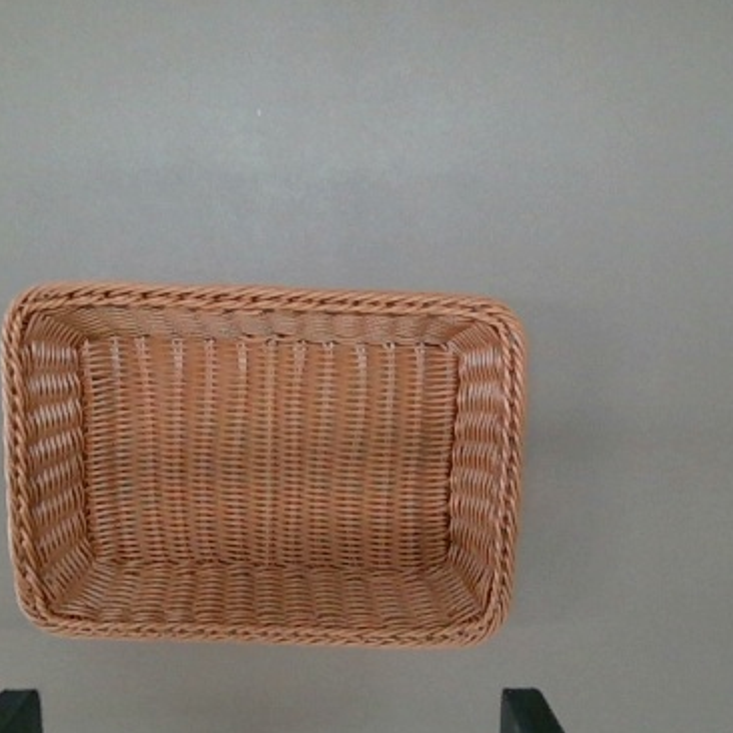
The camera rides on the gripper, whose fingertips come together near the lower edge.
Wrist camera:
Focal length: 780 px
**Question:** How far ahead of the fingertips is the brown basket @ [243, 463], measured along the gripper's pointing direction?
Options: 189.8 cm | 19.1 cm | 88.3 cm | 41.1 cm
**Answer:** 41.1 cm

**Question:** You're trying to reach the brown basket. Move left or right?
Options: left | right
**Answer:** left

